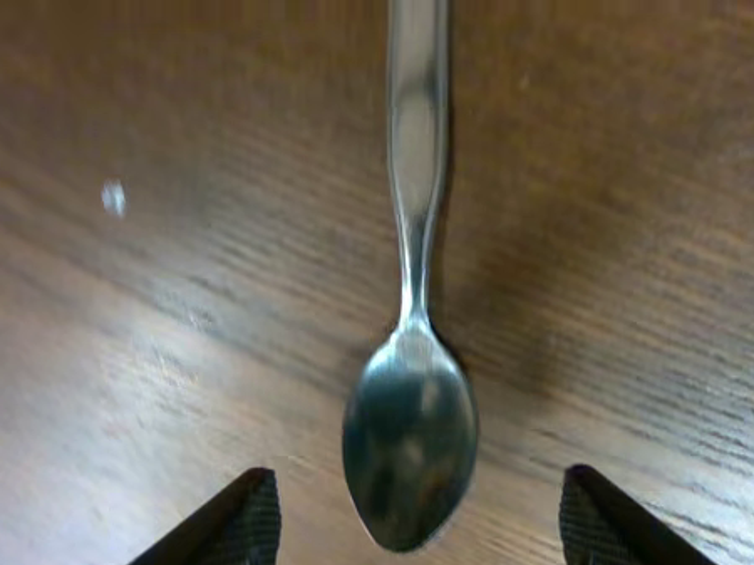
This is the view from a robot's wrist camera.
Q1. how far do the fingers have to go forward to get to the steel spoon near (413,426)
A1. roughly 13 mm

